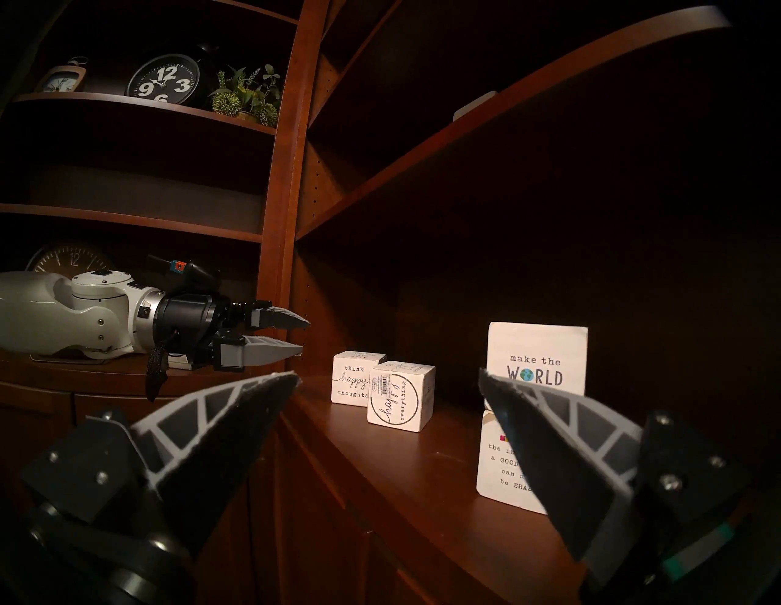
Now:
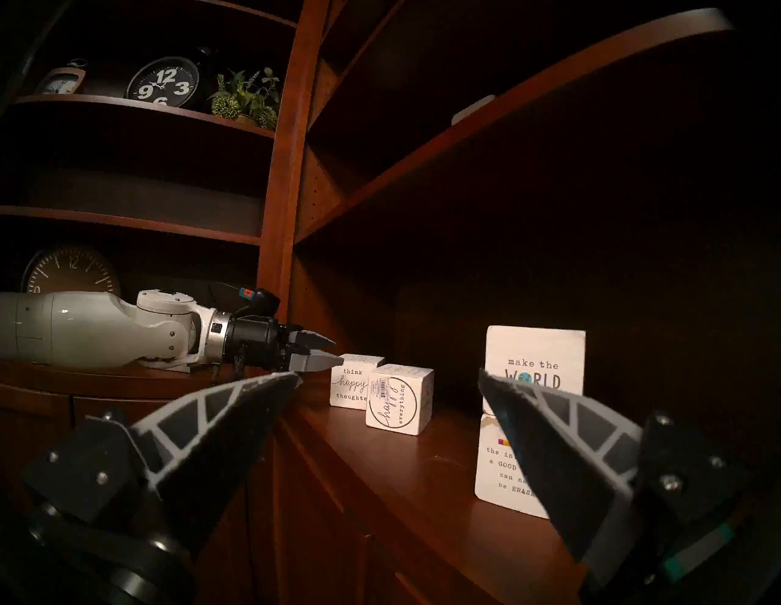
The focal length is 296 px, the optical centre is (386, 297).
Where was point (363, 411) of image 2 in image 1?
[364, 408]
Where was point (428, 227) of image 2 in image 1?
[429, 223]
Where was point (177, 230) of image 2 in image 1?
[178, 227]
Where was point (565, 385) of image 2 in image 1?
[567, 382]
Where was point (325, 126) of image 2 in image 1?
[325, 123]
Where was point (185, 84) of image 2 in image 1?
[185, 82]
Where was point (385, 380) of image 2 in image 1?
[386, 377]
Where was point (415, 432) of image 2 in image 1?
[416, 429]
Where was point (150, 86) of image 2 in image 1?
[151, 83]
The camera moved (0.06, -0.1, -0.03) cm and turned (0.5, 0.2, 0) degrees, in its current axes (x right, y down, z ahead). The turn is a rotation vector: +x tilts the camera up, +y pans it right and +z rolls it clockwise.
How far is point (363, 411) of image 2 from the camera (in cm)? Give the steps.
In image 1: (364, 408)
Lens distortion: small
Without the rotation = (364, 408) rotated by (-0.5, -0.2, 0) degrees = (363, 411)
Shift in x = 363 - 363 = 0 px, too small to triangulate
Depth ≈ 45.9 cm
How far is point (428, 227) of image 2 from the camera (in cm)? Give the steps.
In image 1: (429, 223)
Lens distortion: small
Without the rotation = (429, 223) rotated by (-0.5, -0.2, 0) degrees = (428, 226)
Shift in y = 226 - 227 = -1 px, too small to triangulate
Depth ≈ 43.4 cm
